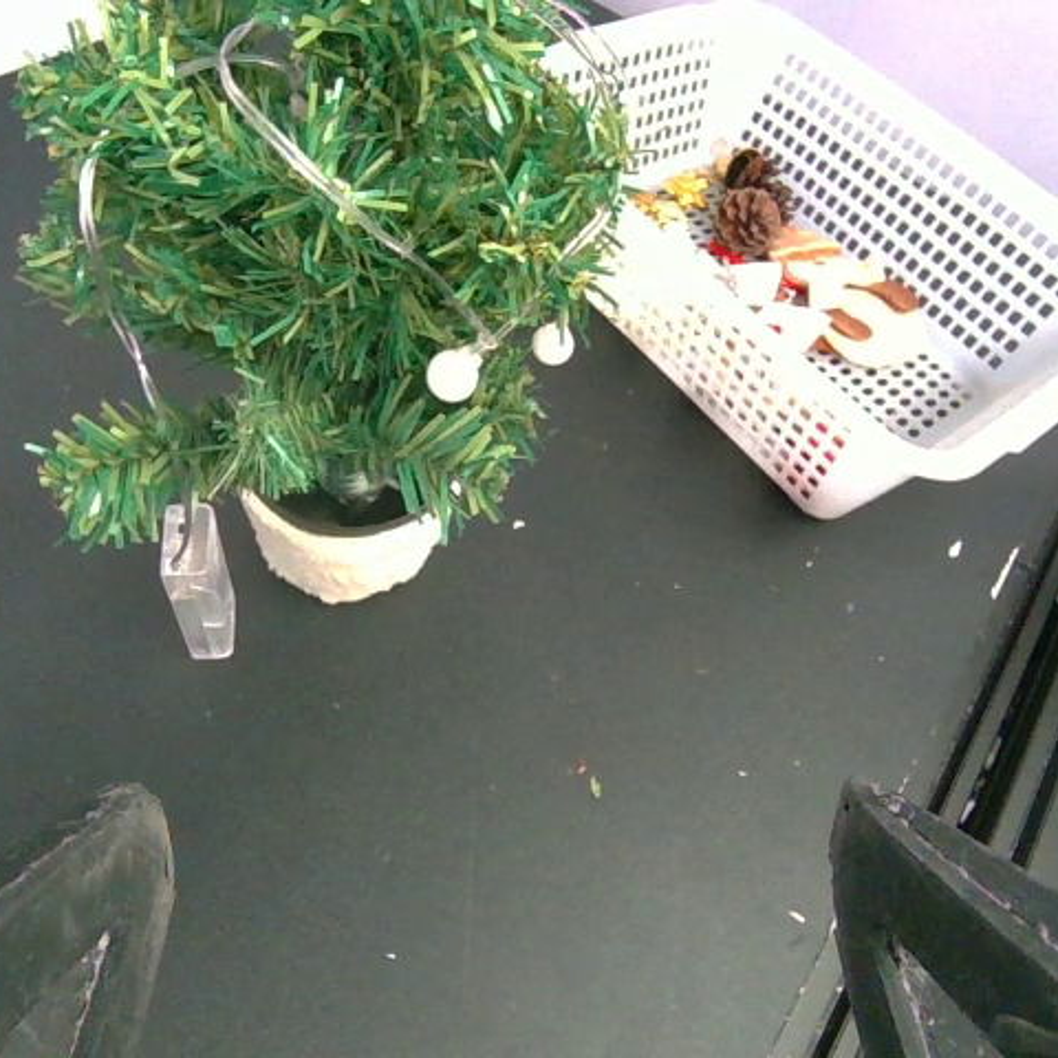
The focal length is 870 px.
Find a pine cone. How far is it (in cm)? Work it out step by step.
Position in the image: (746, 219)
Opposite edges: (730, 248), (767, 193)
Size in the image = √((767 − 730)² + (248 − 193)²) = 66 px
Real size ≈ 4.4 cm
Distance = focal length × real size ÷ size in the image = 870 × 4.4 ÷ 66 = 58.0 cm
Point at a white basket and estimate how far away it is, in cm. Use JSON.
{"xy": [1039, 307], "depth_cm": 52.6}
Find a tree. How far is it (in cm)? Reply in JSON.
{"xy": [422, 104], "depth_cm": 21.0}
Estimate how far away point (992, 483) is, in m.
0.53
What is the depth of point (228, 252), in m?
0.23
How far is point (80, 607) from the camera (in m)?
0.39
